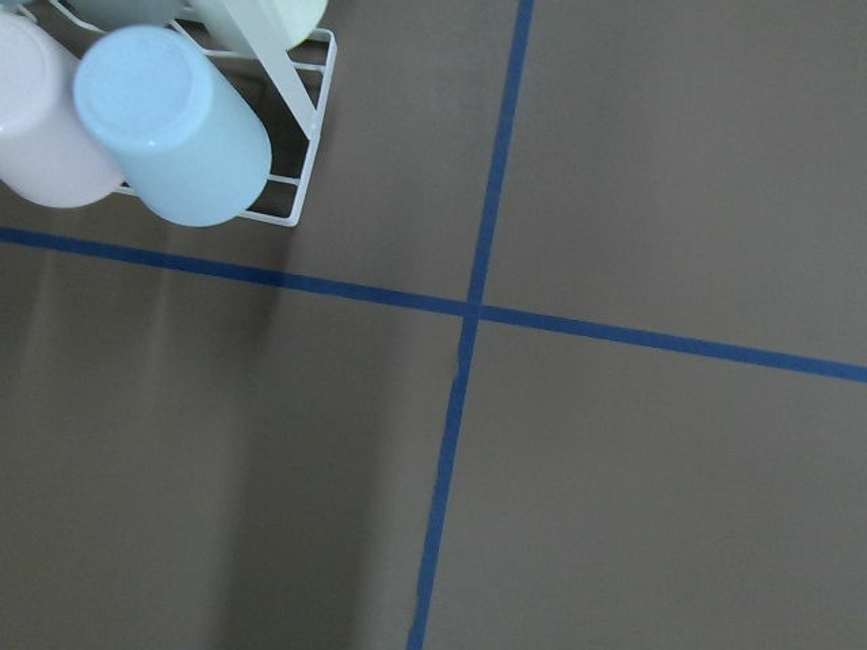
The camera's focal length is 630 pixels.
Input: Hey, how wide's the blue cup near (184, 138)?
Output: 5.8 centimeters wide.
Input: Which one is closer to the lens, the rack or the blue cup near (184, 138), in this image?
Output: The blue cup sits closer.
